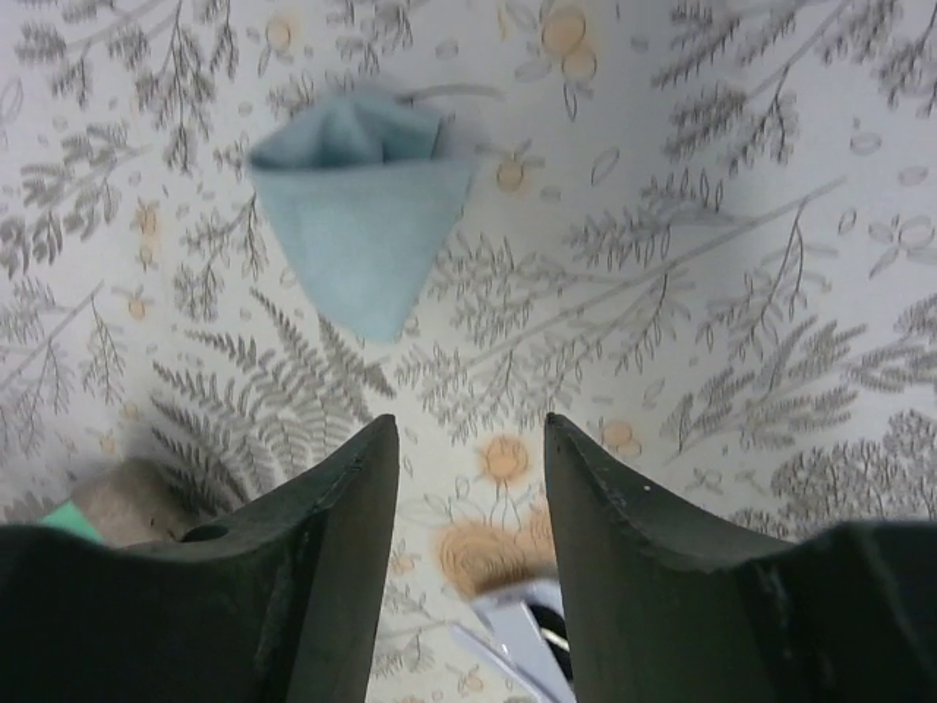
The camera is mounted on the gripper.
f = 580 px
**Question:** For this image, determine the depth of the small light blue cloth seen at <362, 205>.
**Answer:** Estimated at 17.5 cm.

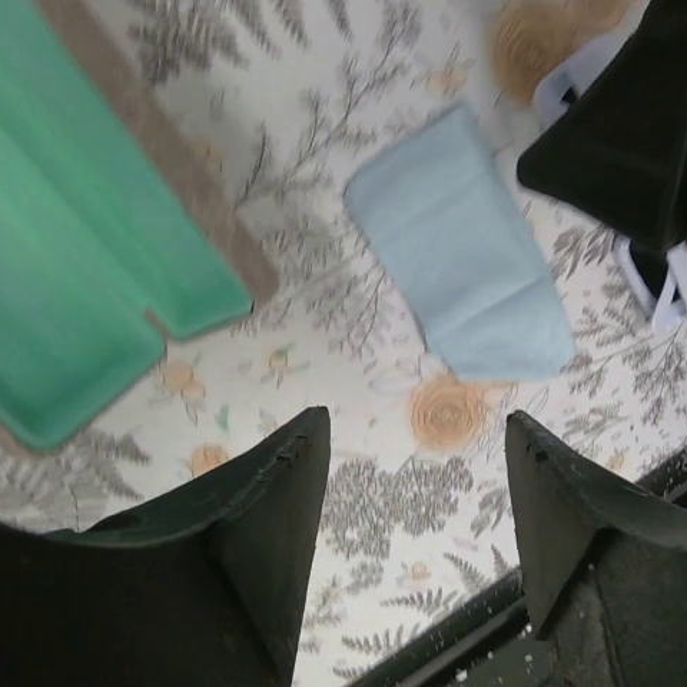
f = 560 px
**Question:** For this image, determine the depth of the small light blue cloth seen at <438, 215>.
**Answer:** Estimated at 25.6 cm.

